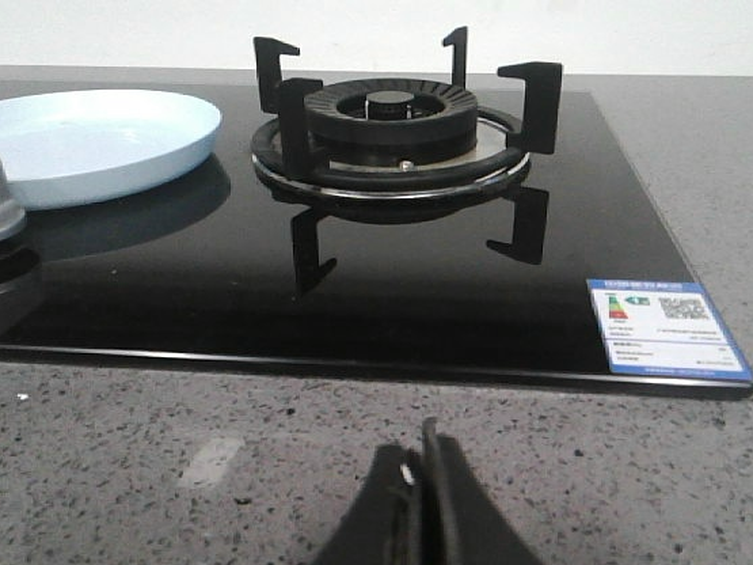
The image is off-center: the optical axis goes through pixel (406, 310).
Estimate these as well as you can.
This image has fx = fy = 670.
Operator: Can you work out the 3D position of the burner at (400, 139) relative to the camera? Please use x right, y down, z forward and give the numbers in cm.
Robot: [-0.3, -9.6, 37.6]
